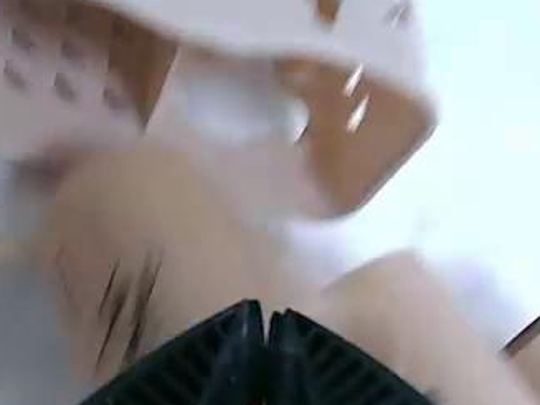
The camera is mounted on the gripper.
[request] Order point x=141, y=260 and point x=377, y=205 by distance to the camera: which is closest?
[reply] Point x=141, y=260
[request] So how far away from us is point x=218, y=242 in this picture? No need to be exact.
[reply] 18 cm
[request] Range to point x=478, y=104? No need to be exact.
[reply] 35 cm
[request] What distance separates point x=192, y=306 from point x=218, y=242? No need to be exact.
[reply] 2 cm
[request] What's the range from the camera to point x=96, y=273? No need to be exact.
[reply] 19 cm
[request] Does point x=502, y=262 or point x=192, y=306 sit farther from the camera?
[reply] Point x=502, y=262
